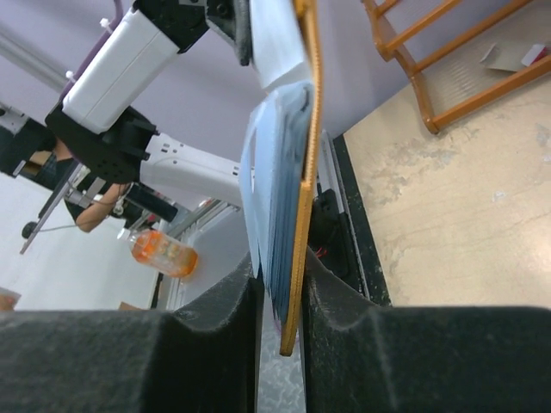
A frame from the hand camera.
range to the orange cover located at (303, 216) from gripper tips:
6 cm.
